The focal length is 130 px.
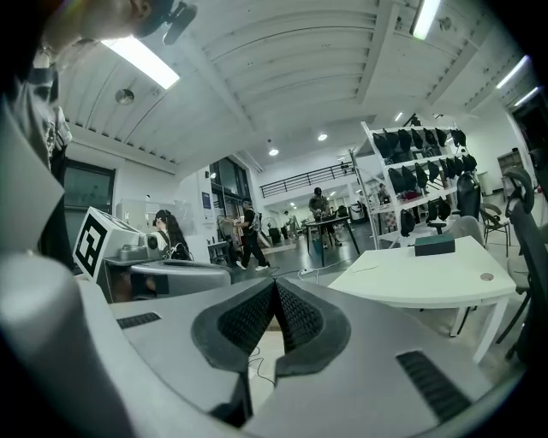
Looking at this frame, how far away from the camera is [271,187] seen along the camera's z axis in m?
5.96

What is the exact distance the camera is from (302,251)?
342.8 centimetres

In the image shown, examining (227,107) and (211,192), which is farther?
(211,192)

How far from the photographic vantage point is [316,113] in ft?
5.79

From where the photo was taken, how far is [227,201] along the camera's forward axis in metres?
4.89

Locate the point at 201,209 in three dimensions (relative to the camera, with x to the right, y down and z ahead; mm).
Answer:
(-1878, -165, 3063)

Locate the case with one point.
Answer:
(434,246)

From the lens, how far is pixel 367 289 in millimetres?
467

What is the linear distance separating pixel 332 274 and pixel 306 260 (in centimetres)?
95.3

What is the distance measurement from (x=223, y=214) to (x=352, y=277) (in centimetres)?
447.2

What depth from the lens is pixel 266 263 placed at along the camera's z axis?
2859 millimetres

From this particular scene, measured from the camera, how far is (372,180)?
1533mm

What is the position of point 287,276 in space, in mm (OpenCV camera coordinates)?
(195, 1002, 2011)

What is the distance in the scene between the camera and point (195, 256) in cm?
205.4

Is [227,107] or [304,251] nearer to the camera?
[227,107]

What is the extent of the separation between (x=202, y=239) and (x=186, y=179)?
160.9 centimetres

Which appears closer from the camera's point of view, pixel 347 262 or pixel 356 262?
pixel 356 262

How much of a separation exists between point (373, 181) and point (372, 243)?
1518 mm
